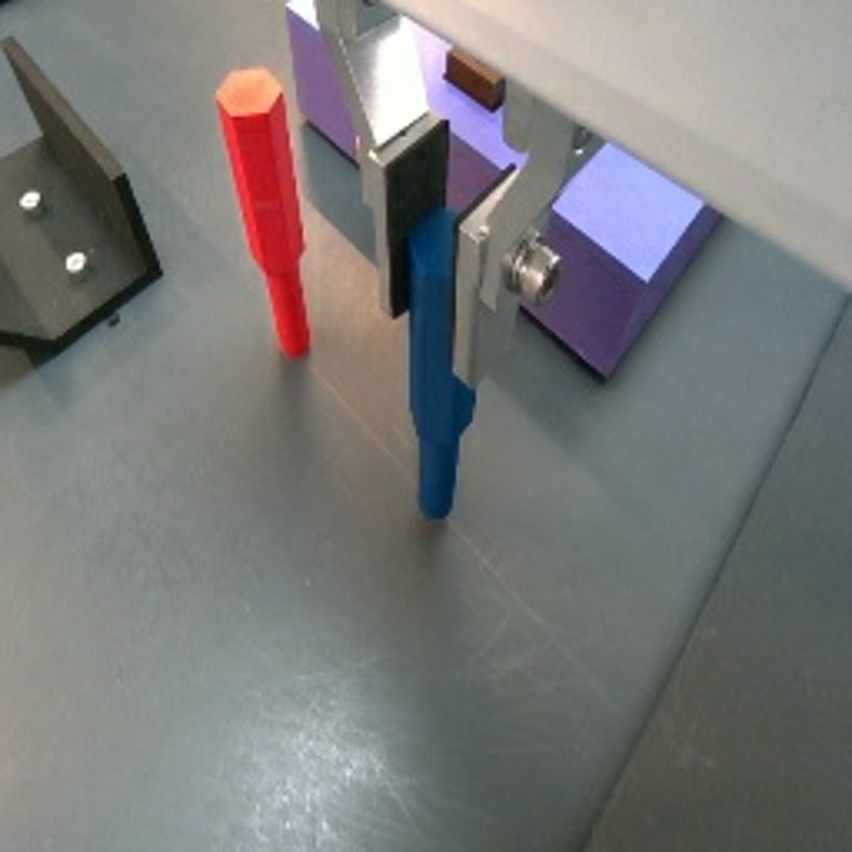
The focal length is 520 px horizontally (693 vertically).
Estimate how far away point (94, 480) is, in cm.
22.3
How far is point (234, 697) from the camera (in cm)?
18.9
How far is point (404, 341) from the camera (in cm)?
26.2
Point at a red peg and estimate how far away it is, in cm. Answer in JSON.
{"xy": [254, 114], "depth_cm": 17.0}
